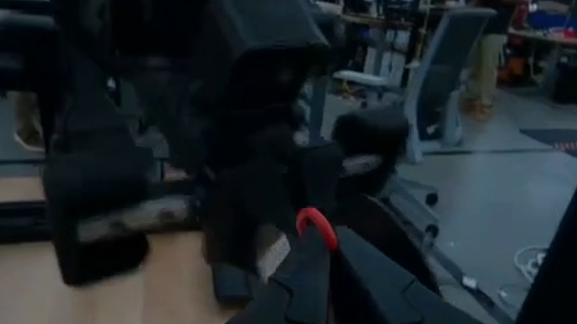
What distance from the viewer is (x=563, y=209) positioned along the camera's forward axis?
2543mm

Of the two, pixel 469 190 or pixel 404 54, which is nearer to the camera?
pixel 469 190

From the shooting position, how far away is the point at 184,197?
187mm

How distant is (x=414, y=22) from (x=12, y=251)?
4.07 meters

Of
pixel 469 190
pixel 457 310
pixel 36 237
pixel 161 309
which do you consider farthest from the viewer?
pixel 469 190

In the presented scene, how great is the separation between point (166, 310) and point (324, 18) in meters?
0.35

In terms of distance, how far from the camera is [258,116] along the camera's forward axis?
0.20m

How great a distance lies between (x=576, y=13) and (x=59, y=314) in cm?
577.5

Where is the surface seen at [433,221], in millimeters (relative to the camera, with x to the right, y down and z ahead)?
(754, 310, 2145)

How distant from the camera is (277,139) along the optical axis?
0.667 feet

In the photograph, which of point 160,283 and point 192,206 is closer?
point 192,206

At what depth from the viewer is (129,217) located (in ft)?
0.56

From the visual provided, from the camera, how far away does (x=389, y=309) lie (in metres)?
0.06

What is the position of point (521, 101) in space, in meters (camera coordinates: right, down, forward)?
(2.893, -0.751, 5.132)

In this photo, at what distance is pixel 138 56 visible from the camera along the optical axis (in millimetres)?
258

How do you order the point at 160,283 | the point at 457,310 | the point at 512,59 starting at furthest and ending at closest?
the point at 512,59
the point at 160,283
the point at 457,310

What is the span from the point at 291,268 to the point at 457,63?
1.99 metres

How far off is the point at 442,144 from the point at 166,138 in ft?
6.49

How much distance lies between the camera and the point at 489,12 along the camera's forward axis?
1.80 meters

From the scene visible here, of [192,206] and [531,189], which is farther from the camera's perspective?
[531,189]

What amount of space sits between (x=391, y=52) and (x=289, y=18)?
4.28 meters

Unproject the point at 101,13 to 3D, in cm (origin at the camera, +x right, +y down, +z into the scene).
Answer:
(-11.6, -9.2, 25.8)

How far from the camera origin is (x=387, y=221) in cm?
14.9
